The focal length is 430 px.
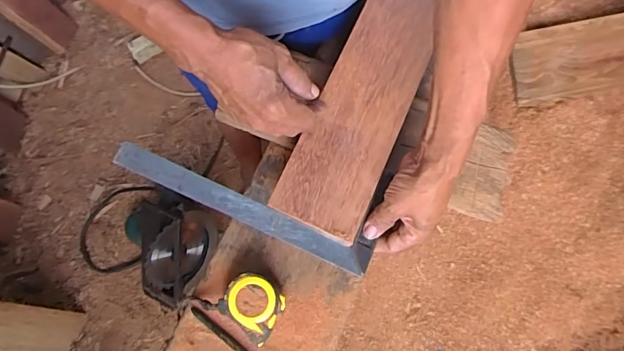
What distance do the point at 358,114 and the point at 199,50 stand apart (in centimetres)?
20.5

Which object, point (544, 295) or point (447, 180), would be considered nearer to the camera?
point (447, 180)

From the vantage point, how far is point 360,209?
492 mm

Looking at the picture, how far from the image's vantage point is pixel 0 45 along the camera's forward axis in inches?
46.87

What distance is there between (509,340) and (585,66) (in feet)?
1.578

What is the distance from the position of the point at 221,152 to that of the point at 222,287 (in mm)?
741

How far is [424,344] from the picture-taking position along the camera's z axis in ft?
2.568

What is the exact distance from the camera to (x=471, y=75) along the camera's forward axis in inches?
15.93

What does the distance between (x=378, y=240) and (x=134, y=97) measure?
3.279 ft

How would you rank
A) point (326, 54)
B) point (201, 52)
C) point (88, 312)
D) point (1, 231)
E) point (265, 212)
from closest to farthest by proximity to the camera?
point (201, 52) < point (265, 212) < point (326, 54) < point (88, 312) < point (1, 231)

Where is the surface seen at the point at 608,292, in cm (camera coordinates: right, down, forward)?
(51.6, 20.4, 74.1)

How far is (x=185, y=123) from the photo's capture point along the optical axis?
1.229 metres

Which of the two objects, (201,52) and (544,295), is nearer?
(201,52)

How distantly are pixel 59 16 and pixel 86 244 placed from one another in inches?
26.73

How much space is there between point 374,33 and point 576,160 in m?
0.434

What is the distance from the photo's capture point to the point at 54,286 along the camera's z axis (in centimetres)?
108.5

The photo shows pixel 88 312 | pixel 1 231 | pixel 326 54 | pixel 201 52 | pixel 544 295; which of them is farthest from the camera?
pixel 1 231

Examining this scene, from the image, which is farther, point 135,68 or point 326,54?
point 135,68

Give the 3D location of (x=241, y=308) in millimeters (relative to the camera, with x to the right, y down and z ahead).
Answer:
(-80, 153, 498)

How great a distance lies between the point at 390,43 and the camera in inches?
21.85

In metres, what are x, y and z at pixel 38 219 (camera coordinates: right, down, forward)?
(-0.722, 0.116, 1.171)

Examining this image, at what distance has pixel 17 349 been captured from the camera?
915 millimetres

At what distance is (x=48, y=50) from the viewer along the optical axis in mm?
1306
